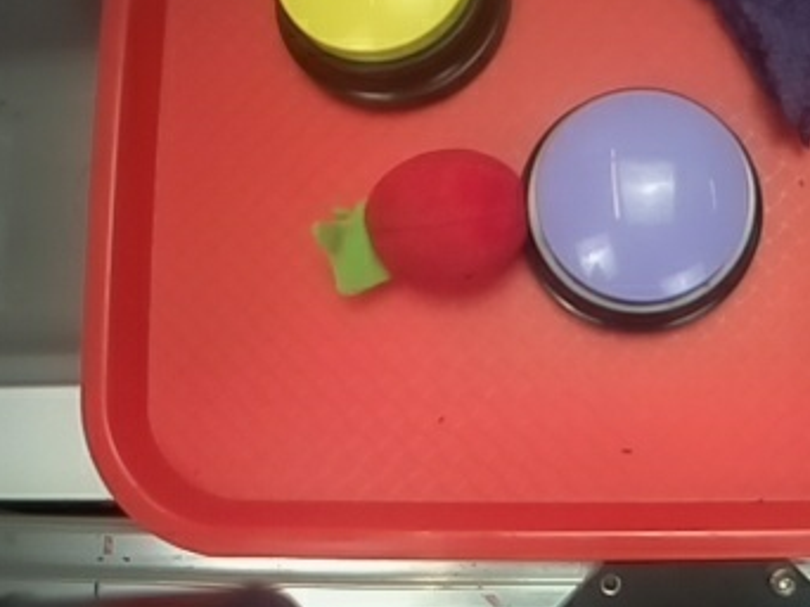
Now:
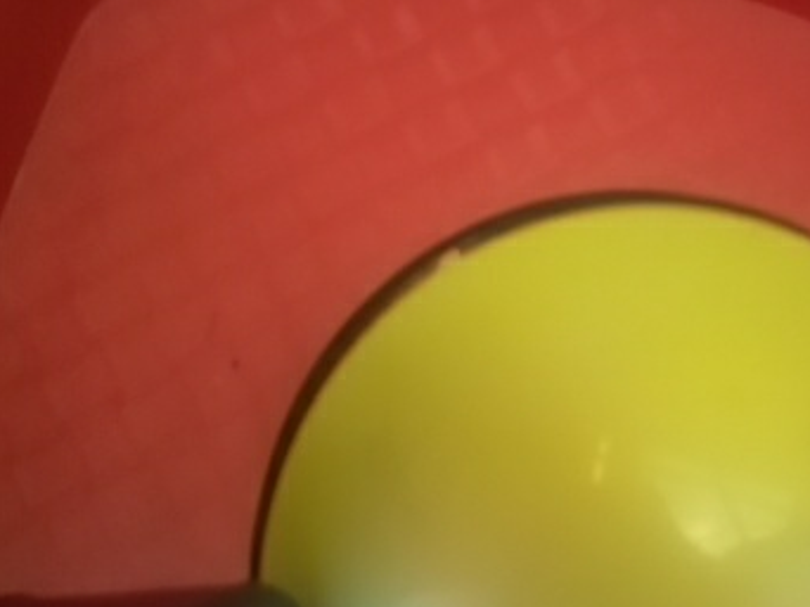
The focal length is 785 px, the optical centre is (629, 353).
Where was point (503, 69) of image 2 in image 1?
out of view
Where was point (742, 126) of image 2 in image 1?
out of view
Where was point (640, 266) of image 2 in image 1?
out of view
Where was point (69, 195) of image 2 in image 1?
out of view
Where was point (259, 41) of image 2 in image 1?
out of view
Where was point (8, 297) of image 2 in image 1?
out of view
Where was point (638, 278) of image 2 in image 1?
out of view
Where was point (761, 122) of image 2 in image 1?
out of view
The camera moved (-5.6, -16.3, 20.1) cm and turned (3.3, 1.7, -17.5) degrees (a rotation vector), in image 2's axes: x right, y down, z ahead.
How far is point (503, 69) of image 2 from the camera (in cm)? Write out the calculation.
Same point in image 1: out of view, so can't triangulate
Depth ~ 10.6 cm
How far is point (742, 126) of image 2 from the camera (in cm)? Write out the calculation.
Same point in image 1: out of view, so can't triangulate
Depth ~ 10.7 cm
